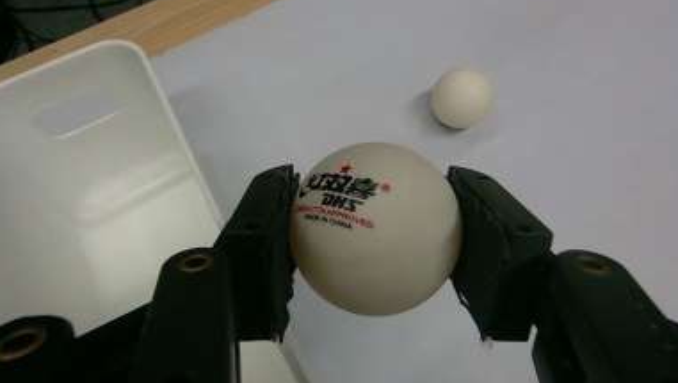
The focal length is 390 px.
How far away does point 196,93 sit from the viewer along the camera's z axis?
0.963 feet

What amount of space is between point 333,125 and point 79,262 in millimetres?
182

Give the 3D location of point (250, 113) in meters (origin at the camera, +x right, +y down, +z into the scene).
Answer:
(-0.066, -0.058, 0.284)

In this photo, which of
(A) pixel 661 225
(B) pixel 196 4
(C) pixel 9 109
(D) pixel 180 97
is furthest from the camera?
(B) pixel 196 4

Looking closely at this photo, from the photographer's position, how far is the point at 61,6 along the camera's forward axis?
130.7 cm

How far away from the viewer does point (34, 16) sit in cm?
129.0

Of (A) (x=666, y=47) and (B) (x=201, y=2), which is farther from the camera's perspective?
(B) (x=201, y=2)

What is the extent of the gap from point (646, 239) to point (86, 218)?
1.149ft

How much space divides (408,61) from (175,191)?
0.196 meters

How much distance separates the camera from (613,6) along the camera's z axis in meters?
0.317

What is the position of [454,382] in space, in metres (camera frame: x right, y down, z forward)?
(0.061, 0.101, 0.205)

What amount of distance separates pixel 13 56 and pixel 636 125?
161.0cm

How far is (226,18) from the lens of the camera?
35.7 centimetres

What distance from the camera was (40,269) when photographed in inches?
7.45

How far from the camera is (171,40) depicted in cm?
34.9

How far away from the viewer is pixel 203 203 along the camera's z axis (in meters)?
0.252

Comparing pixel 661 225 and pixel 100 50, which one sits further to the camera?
pixel 661 225

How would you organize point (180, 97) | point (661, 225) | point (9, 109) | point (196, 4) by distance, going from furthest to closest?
point (196, 4) → point (180, 97) → point (661, 225) → point (9, 109)

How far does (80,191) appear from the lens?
245 mm

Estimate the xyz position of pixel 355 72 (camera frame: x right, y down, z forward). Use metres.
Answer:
(0.012, -0.092, 0.296)

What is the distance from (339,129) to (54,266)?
0.616ft

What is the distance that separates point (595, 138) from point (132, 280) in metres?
0.316

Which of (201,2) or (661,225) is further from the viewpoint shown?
(201,2)
